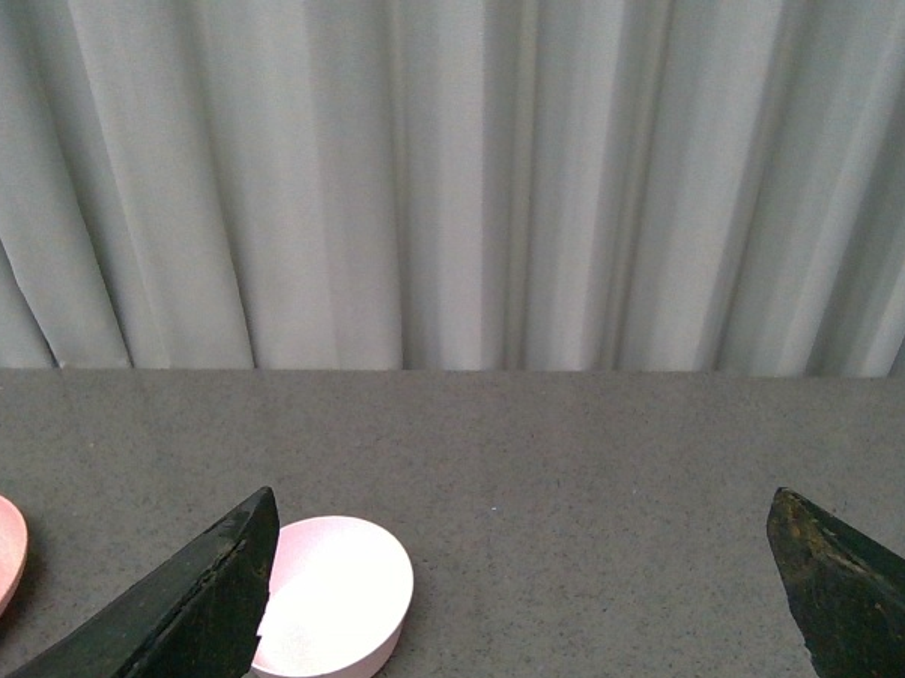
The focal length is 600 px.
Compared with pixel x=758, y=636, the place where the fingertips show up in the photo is higher.
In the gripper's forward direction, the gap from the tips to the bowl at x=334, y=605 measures 20.9 centimeters.
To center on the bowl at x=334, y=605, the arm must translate left.
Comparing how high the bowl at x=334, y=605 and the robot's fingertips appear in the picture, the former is lower.
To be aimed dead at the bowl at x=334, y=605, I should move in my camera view down.
